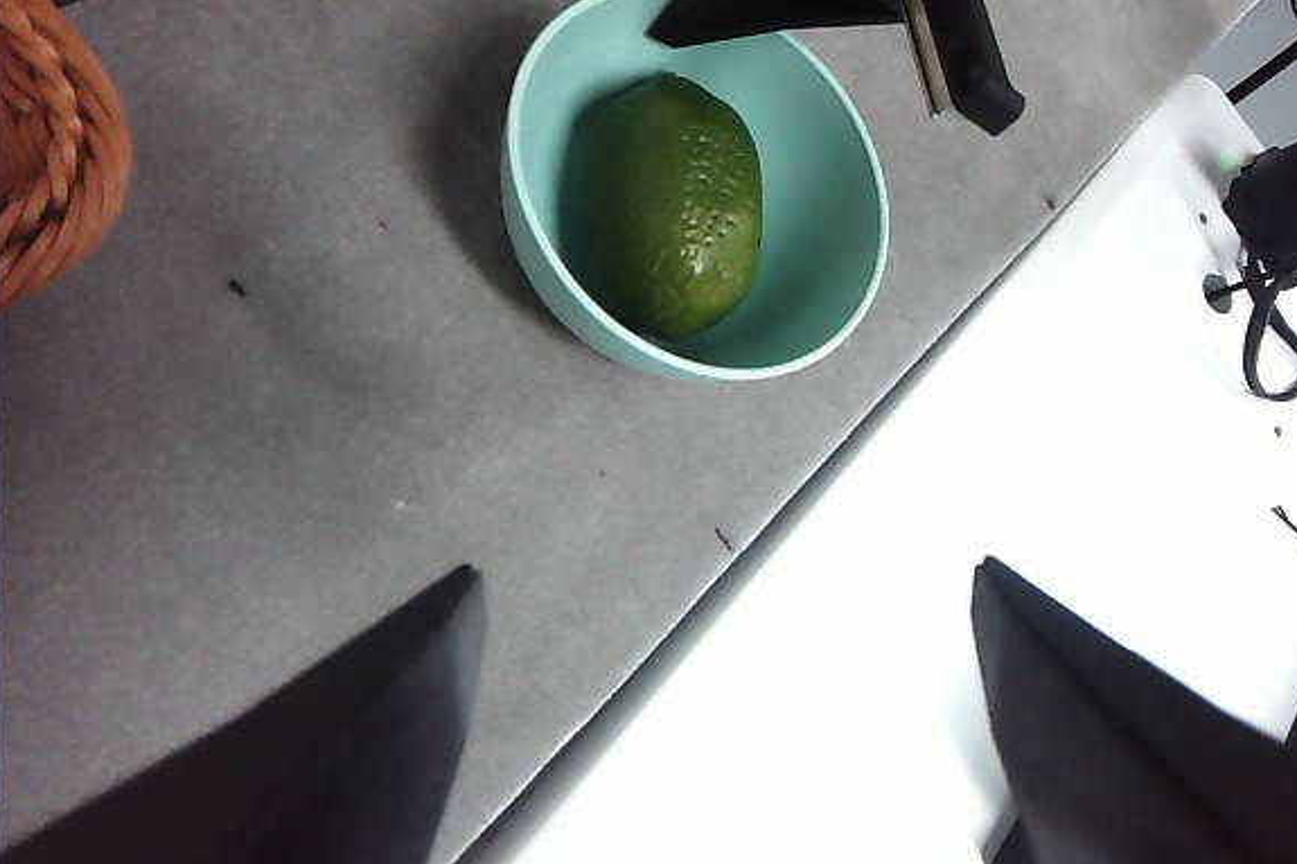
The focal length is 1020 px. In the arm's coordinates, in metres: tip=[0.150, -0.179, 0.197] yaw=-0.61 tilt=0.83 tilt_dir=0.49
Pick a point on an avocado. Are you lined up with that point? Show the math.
Avocado: at (673, 206)
Going straight down, the gripper lands at: (440, 666)
Gap right in the image ~ 0.039 m
Gap up in the image ~ 0.117 m
Image right, in the arm's axes = (cos(yaw), sin(yaw)) = (cos(-0.61), sin(-0.61)) = (0.820, -0.573)
Image up, in the arm's axes = (-sin(yaw), cos(yaw)) = (0.573, 0.820)
Move = gap right * image right + gap up * image up = 0.039 * (0.820, -0.573) + 0.117 * (0.573, 0.820) = (0.099, 0.074) m
Goal = tip + move = (0.150, -0.179) + (0.099, 0.074) = (0.249, -0.105) m
Length of the move = sqrt(0.099**2 + 0.074**2) = 0.124 m
Lined up (within 0.02 m)? 0.124 >= 0.02, so no
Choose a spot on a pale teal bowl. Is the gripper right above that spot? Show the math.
Pale teal bowl: at (528, 242)
Going straight down, the gripper lands at: (440, 666)
Gap right in the image ~ 0.002 m
Gap up in the image ~ 0.102 m
Image right, in the arm's axes = (cos(yaw), sin(yaw)) = (cos(-0.61), sin(-0.61)) = (0.820, -0.573)
Image up, in the arm's axes = (-sin(yaw), cos(yaw)) = (0.573, 0.820)
Move = gap right * image right + gap up * image up = 0.002 * (0.820, -0.573) + 0.102 * (0.573, 0.820) = (0.060, 0.082) m
Goal = tip + move = (0.150, -0.179) + (0.060, 0.082) = (0.210, -0.097) m
Length of the move = sqrt(0.060**2 + 0.082**2) = 0.102 m
Lined up (within 0.02 m)? 0.102 >= 0.02, so no
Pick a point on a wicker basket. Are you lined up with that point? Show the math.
Wicker basket: at (43, 140)
Going straight down, the gripper lands at: (440, 666)
Gap right in the image ~ -0.102 m
Gap up in the image ~ 0.097 m
Image right, in the arm's axes = (cos(yaw), sin(yaw)) = (cos(-0.61), sin(-0.61)) = (0.820, -0.573)
Image up, in the arm's axes = (-sin(yaw), cos(yaw)) = (0.573, 0.820)
Move = gap right * image right + gap up * image up = -0.102 * (0.820, -0.573) + 0.097 * (0.573, 0.820) = (-0.028, 0.138) m
Goal = tip + move = (0.150, -0.179) + (-0.028, 0.138) = (0.122, -0.041) m
Length of the move = sqrt((-0.028)**2 + 0.138**2) = 0.141 m
Lined up (within 0.02 m)? 0.141 >= 0.02, so no
